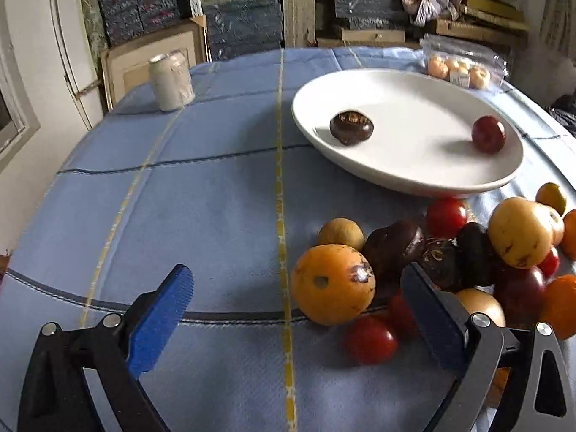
**Question:** Always grabbing the leftmost remaining item in view, which of the red fruit at [487, 129] or the dark brown fruit at [349, 126] gets picked second?
**Answer:** The red fruit.

**Question:** From the viewpoint of someone facing the lens, which side is the red fruit at [487, 129] on when compared to the dark brown fruit at [349, 126], left or right?
**Answer:** Left.

**Question:** Does the red fruit at [487, 129] fall short of being as far from the camera as the cherry tomato at [370, 342]?
**Answer:** No.

**Question:** Suppose a depth sensor read the cherry tomato at [370, 342] as exactly as far away as the red fruit at [487, 129], and the reading for the red fruit at [487, 129] was accurate. Was the reading for the cherry tomato at [370, 342] too low or too high?
**Answer:** Too high.

**Question:** If one arm comes in from the left edge of the photo and another from the right, which arm is farther from the white oval plate at [419, 150], right or left?
**Answer:** Left.

